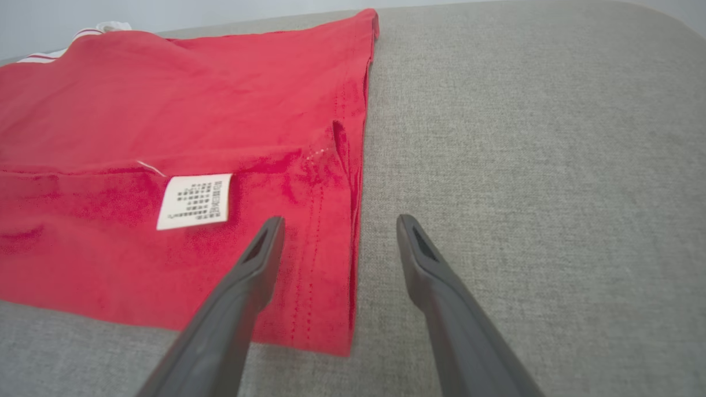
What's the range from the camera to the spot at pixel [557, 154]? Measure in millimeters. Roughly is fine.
141 millimeters
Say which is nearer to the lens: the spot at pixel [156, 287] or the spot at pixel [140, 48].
the spot at pixel [156, 287]
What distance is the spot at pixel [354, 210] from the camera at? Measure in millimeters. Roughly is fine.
132 millimeters
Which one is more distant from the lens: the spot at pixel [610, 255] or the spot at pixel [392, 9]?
the spot at pixel [392, 9]
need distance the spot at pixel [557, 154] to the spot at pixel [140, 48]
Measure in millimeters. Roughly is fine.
336 millimeters
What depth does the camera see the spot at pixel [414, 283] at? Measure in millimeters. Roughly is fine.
87 millimeters
